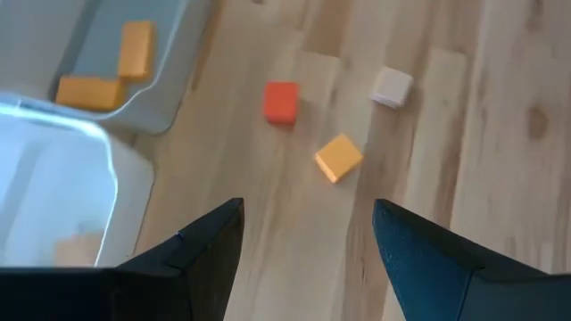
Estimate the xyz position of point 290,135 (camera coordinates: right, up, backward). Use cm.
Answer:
(0.3, 2.7, -28.6)

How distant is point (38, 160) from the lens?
0.288 meters

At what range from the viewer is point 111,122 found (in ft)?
0.744

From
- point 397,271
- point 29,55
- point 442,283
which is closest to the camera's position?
point 442,283

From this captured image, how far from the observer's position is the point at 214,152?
0.286m

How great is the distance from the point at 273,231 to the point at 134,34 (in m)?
0.245

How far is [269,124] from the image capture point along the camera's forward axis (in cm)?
28.7

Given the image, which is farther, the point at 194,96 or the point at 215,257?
the point at 194,96

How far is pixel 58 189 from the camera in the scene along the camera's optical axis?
28.3 cm

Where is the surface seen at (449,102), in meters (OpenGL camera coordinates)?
(0.160, 0.060, -0.284)

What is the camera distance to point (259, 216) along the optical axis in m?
0.272

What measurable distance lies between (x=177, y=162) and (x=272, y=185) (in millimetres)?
98

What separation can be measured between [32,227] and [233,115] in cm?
22.3

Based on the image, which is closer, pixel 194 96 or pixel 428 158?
pixel 428 158

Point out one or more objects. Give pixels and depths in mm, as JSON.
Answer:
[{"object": "orange cube", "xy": [338, 157], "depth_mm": 248}, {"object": "red cube", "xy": [281, 101], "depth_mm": 260}, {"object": "pale cube", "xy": [392, 86], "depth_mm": 273}]

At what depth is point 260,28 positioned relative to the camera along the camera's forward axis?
30.9 cm

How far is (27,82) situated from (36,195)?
0.109 m

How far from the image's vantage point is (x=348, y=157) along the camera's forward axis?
24.8 cm
